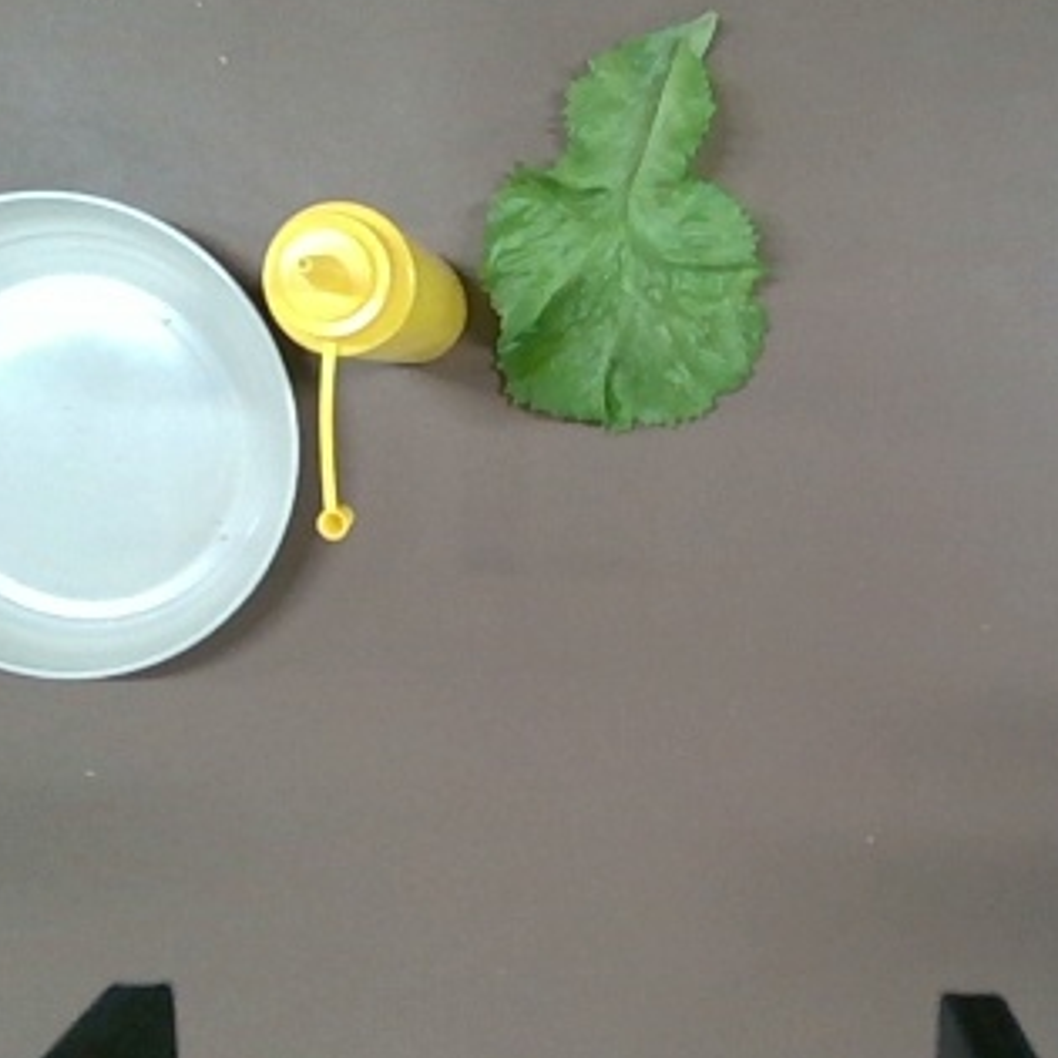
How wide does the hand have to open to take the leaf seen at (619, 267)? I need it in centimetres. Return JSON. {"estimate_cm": 10.4}
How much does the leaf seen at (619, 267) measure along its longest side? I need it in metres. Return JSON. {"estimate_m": 0.148}
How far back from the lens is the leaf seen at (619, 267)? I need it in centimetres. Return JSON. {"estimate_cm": 53.1}
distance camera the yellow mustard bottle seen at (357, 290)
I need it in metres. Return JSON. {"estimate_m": 0.395}
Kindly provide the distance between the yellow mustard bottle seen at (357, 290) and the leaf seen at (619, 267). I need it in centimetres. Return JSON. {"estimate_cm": 16.0}
